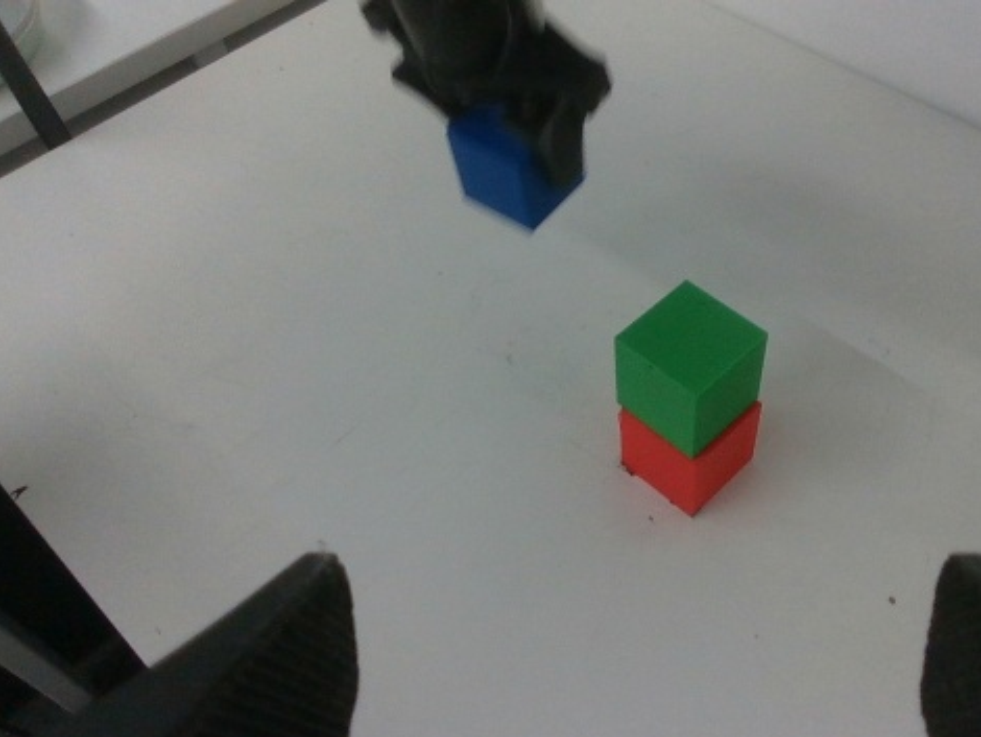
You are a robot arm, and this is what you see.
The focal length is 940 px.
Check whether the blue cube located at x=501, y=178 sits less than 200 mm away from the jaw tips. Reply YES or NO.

NO.

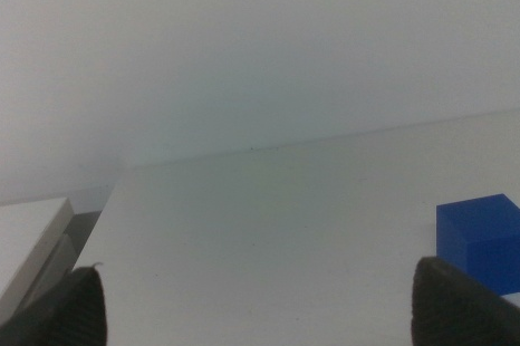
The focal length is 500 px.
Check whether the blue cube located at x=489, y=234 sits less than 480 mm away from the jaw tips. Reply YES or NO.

YES.

